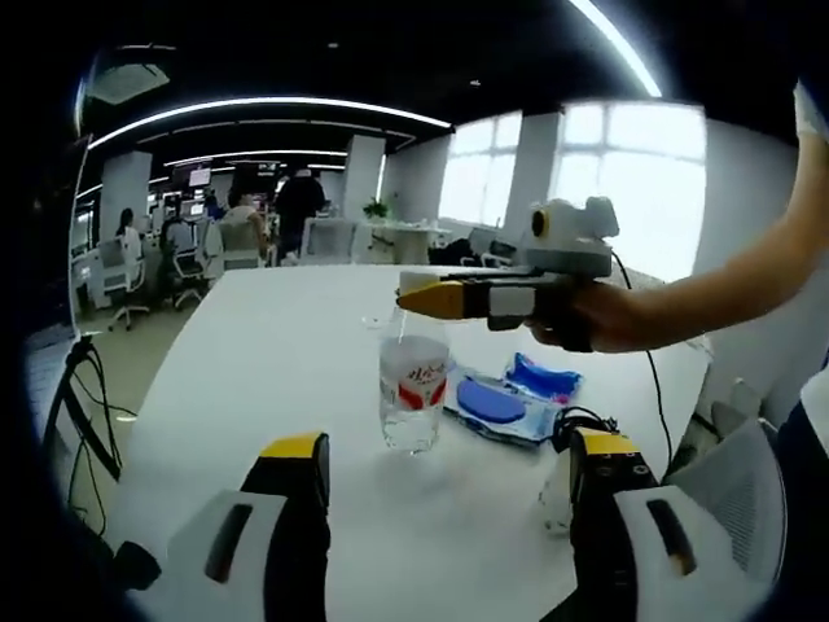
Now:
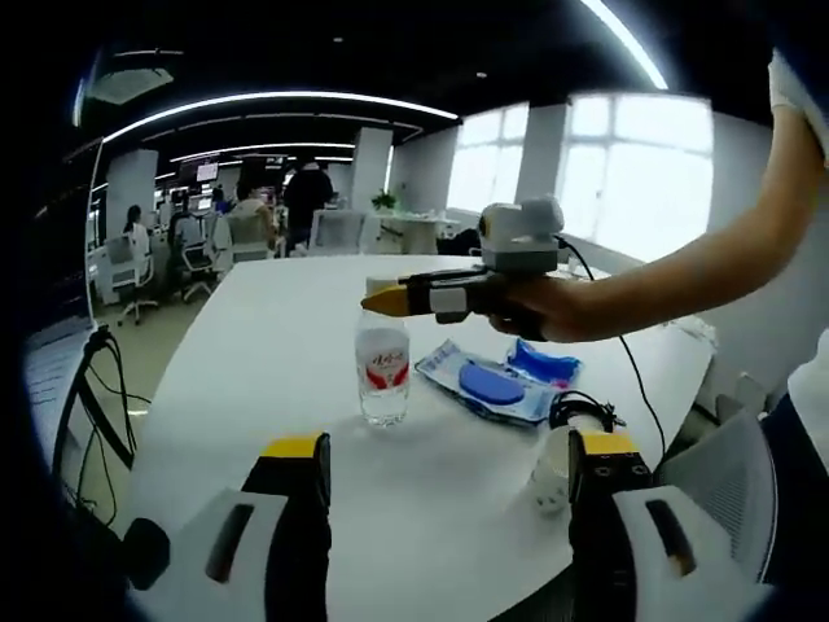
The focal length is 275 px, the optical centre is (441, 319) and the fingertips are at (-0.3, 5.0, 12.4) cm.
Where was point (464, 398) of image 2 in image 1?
[464, 417]
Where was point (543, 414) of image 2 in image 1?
[546, 432]
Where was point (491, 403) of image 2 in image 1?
[491, 422]
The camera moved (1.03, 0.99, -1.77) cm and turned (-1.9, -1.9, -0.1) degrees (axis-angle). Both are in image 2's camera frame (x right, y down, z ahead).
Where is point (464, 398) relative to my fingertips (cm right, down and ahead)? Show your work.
Same point in image 1: (464, 417)
Lens distortion: small
With the camera's turn undone = (464, 417) rotated by (1.9, 1.9, 0.1) degrees = (473, 407)
Parallax in x = 473 - 464 = 9 px, too small to triangulate
Depth by eye ≈ 37.0 cm
Right of the camera ≈ 3.1 cm
Down from the camera ≈ 10.9 cm
From the fingertips = (right, down, depth) - fingertips = (3.1, 10.9, 37.0) - (-0.3, 5.0, 12.4) = (3.4, 5.9, 24.6) cm
Between the fingers? no
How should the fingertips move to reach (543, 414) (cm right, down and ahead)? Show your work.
Same point in image 1: (546, 432)
Lens distortion: too large to triangulate
Depth by eye ≈ 33.2 cm
Right of the camera ≈ 13.5 cm
Down from the camera ≈ 12.5 cm
From the fingertips = (right, down, depth) - fingertips = (13.5, 12.5, 33.2) - (-0.3, 5.0, 12.4) = (13.8, 7.5, 20.8) cm
Between the fingers? no
